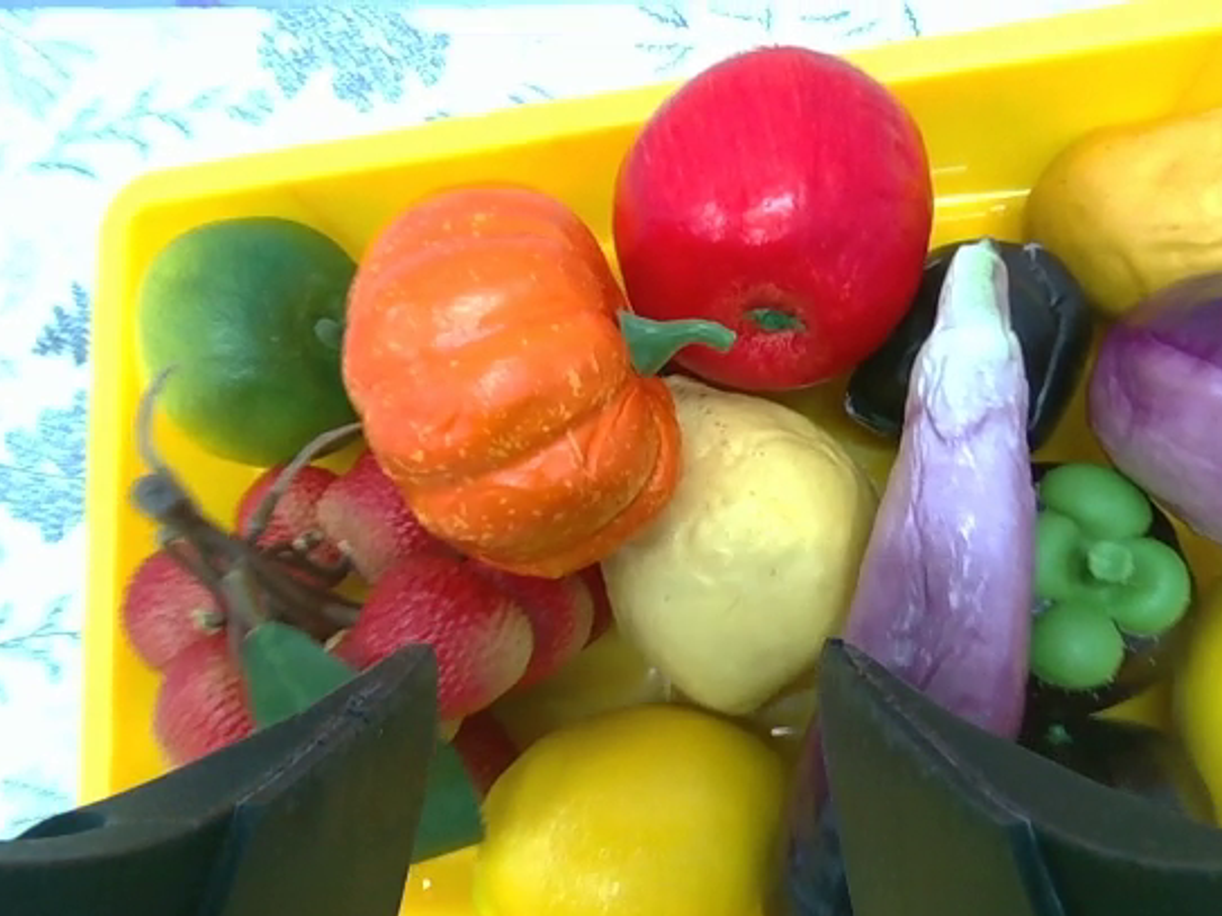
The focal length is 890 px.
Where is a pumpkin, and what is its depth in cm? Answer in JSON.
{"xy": [500, 372], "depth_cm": 15.9}
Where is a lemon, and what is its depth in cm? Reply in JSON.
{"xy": [624, 833], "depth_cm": 20.8}
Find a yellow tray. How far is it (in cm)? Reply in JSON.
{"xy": [118, 451], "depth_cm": 25.1}
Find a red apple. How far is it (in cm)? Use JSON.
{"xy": [782, 181], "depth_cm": 18.0}
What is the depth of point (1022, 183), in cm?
25.7
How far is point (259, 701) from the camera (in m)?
0.178
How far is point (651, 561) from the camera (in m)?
0.202
